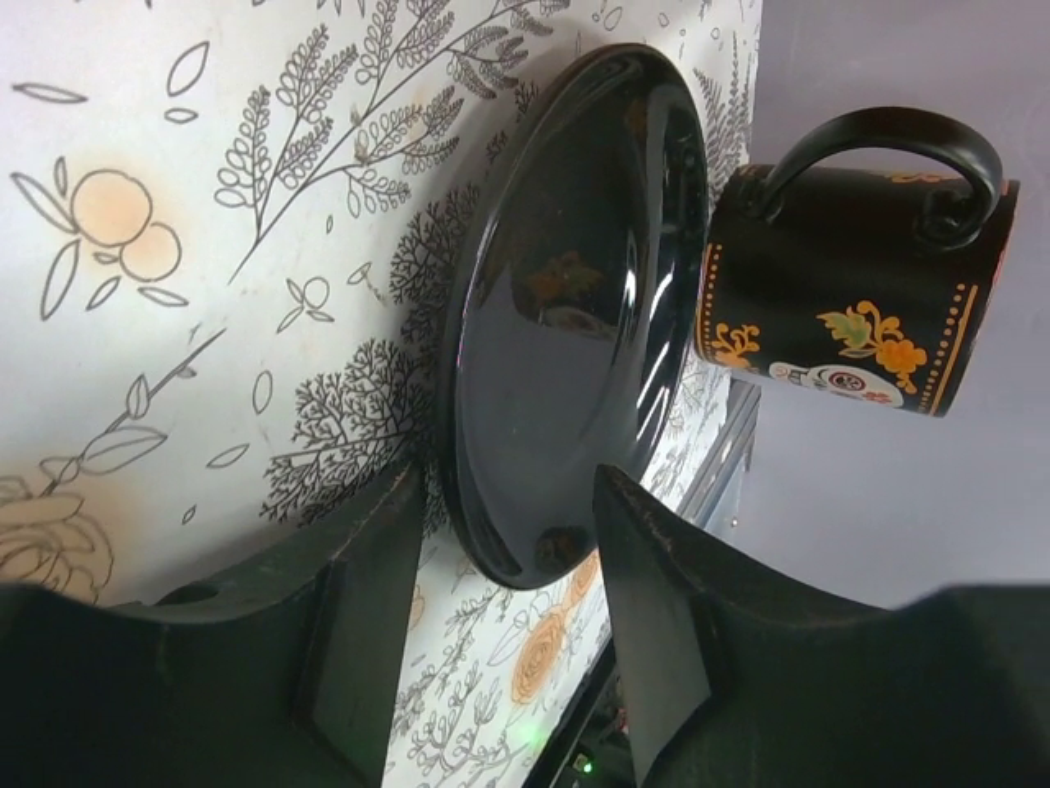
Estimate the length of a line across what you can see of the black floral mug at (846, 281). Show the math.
Real size ≈ 12.3 cm
Edges: (819, 390), (890, 106)
Size in the image = sqrt((890 - 819)^2 + (390 - 106)^2) = 293 px
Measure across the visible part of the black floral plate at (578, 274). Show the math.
Real size ≈ 13.9 cm
Edges: (518, 588), (623, 45)
Size in the image = sqrt((623 - 518)^2 + (588 - 45)^2) = 553 px
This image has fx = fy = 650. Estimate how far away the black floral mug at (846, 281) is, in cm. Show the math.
Depth = focal length * real size / size in the image = 650 * 12.3 / 293 = 27.3 cm
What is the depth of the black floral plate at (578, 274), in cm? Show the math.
Depth = focal length * real size / size in the image = 650 * 13.9 / 553 = 16.3 cm
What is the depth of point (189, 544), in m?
0.106
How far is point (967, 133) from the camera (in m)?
0.217
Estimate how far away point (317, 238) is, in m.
0.112
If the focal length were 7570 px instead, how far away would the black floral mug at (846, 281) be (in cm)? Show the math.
Depth = focal length * real size / size in the image = 7570 * 12.3 / 293 = 317.8 cm
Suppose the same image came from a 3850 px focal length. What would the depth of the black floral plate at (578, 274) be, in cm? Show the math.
Depth = focal length * real size / size in the image = 3850 * 13.9 / 553 = 96.8 cm
